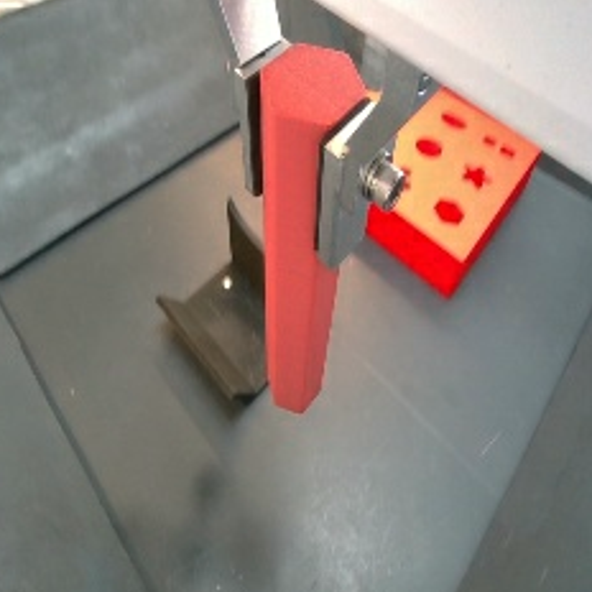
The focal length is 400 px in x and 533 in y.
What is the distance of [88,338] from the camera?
16.46 inches

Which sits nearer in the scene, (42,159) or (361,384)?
(361,384)

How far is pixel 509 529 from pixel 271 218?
30.2 centimetres

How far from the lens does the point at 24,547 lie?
26.6 centimetres

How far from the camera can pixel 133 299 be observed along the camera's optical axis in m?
0.445

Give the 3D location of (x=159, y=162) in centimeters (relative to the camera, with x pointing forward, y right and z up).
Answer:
(54.9, -19.2, 14.1)

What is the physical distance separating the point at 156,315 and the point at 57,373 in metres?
0.106

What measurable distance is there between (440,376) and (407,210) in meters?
0.146

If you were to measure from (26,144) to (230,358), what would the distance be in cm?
32.8

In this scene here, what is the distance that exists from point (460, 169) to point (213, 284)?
326mm

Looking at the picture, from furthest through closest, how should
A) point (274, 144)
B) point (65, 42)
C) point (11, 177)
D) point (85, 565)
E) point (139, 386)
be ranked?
point (65, 42) > point (11, 177) > point (139, 386) > point (85, 565) > point (274, 144)

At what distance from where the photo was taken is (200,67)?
0.588 meters

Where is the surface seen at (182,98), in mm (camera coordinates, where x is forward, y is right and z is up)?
(571, -167, 218)

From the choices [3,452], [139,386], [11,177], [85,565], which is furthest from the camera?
[11,177]

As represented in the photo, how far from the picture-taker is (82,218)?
0.496 m

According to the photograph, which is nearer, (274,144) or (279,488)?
(274,144)

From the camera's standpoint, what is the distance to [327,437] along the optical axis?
14.84 inches

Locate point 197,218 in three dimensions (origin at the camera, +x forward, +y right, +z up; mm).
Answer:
(515, -129, 76)

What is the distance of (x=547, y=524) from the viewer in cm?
30.9

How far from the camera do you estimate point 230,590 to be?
0.311 m

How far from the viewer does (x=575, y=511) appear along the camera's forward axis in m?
0.305

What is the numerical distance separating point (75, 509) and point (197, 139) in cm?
40.6
